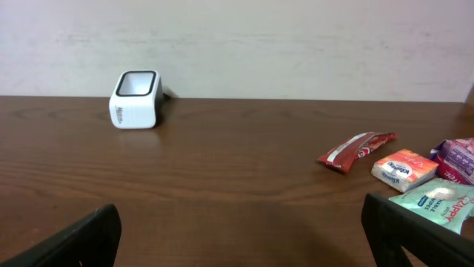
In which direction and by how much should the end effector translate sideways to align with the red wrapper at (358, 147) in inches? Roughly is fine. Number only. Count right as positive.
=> +8
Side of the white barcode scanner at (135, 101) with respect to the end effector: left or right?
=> left
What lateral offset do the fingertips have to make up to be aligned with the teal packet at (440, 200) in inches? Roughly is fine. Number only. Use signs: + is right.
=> +9
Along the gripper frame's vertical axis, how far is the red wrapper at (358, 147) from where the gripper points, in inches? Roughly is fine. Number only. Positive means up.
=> -4
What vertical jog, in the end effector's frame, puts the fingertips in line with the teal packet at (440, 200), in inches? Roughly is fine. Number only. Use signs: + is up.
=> -4
